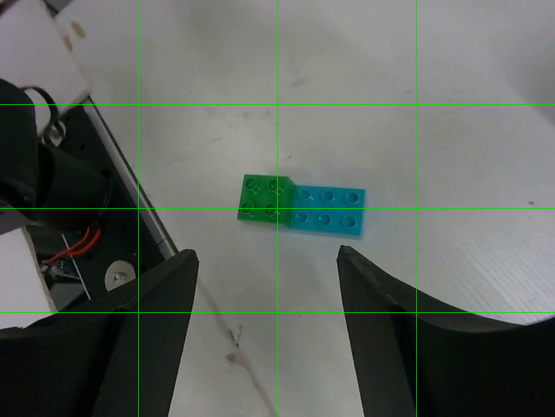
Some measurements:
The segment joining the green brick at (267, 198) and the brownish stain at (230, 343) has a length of 4 in.
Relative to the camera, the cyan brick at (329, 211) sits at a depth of 9 in.
